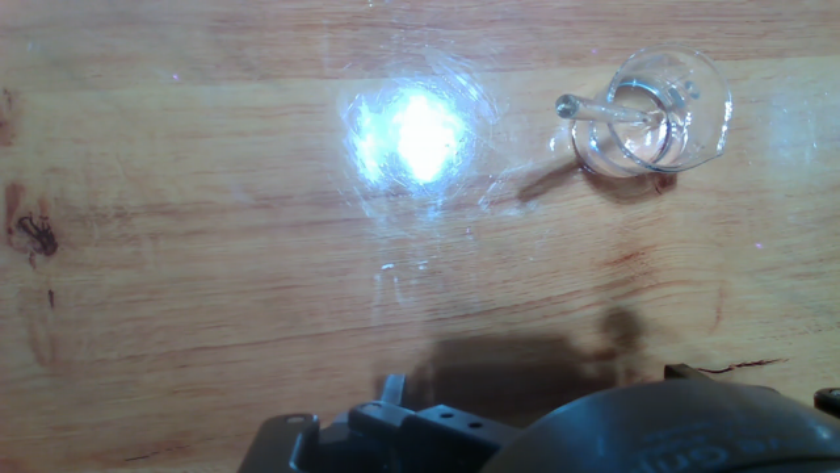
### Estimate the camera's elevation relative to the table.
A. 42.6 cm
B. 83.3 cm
A.

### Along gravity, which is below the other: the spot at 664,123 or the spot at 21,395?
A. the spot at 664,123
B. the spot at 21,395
B.

